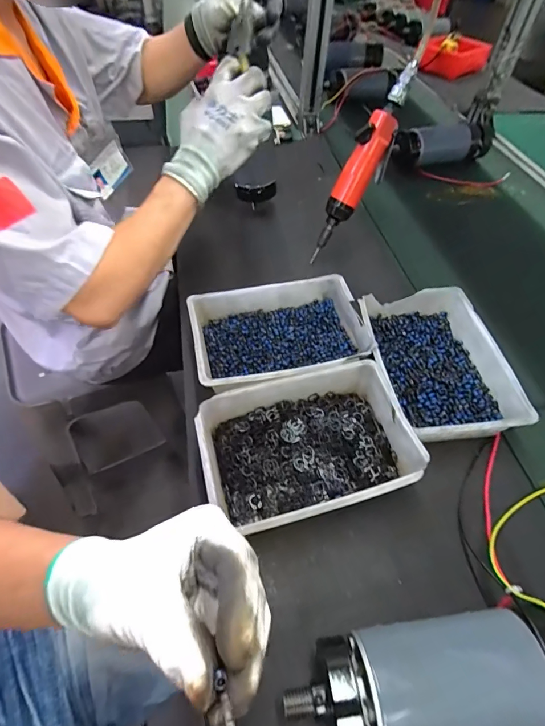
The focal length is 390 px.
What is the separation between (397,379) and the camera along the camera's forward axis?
476 mm

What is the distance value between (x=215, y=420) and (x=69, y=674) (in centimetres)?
30.0

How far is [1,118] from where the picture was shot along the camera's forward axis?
391 millimetres

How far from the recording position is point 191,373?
1.423ft

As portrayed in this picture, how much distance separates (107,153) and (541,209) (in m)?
0.83

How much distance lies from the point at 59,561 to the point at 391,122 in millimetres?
605

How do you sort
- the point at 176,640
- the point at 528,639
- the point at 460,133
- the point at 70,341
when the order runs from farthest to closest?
the point at 460,133 > the point at 70,341 > the point at 528,639 > the point at 176,640

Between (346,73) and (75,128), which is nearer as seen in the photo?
(75,128)

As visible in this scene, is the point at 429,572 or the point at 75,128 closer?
the point at 429,572

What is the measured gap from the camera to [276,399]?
43.1 cm

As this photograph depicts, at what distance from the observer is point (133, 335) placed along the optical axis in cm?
67.9

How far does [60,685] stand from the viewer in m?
0.40

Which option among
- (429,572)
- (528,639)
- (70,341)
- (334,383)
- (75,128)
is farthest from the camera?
(70,341)

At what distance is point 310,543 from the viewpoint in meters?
0.37

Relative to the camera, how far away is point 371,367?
43.9cm

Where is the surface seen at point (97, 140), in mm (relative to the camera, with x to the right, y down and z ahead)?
(-272, -346, 612)

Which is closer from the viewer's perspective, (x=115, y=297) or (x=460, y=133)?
(x=115, y=297)

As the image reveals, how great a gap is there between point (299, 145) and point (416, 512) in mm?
844

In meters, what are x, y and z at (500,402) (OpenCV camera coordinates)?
(0.254, 0.044, 0.439)

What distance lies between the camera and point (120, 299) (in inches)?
17.83

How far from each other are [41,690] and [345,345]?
489 millimetres

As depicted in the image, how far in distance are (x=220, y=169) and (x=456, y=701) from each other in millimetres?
544

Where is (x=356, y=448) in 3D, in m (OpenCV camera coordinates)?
(0.087, 0.089, 0.409)
